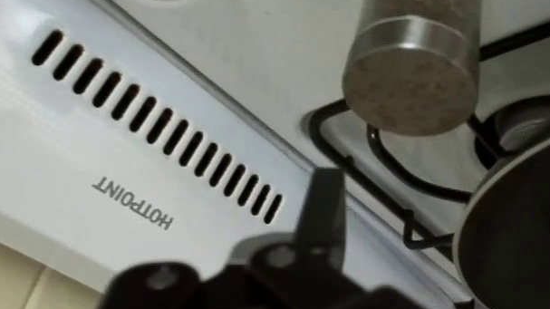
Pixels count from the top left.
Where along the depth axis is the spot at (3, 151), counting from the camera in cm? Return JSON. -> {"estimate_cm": 32.0}
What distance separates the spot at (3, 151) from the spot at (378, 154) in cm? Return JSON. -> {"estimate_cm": 17.7}
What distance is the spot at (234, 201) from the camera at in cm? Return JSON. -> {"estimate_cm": 38.8}
